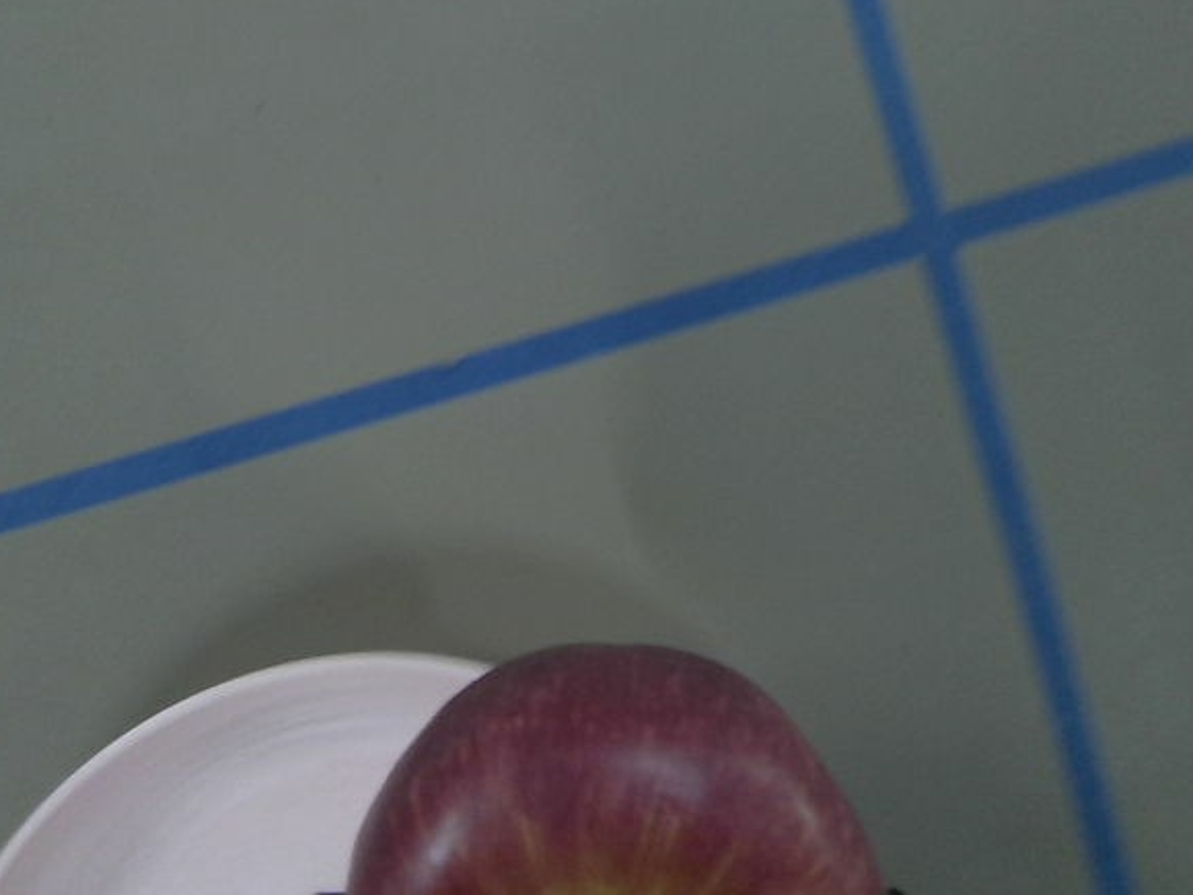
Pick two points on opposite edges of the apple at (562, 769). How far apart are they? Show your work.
Real size ~ 6.9 cm
Endpoints: (393, 769), (823, 769)
Size in the image = 823 - 393 = 430 px
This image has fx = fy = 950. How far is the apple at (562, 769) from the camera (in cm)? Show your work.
Distance = focal length * real size / size in the image = 950 * 6.9 / 430 = 15.2 cm
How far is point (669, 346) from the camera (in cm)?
26.5
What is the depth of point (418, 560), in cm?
25.9
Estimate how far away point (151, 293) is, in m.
0.26
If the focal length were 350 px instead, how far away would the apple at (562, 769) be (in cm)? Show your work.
Distance = focal length * real size / size in the image = 350 * 6.9 / 430 = 5.6 cm
